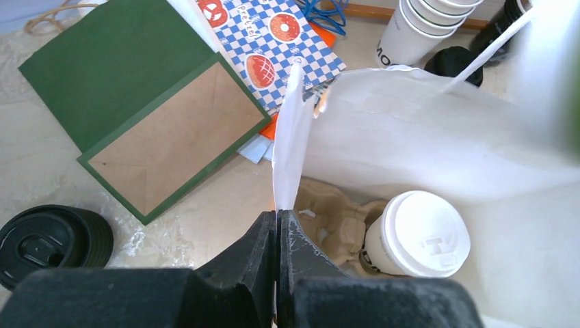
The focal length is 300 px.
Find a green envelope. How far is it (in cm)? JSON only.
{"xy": [154, 106], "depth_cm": 34.5}
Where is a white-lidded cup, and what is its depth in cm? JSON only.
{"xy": [417, 242], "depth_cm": 25.2}
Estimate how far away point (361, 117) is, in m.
0.220
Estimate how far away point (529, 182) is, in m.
0.243
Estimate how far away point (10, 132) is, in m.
0.365
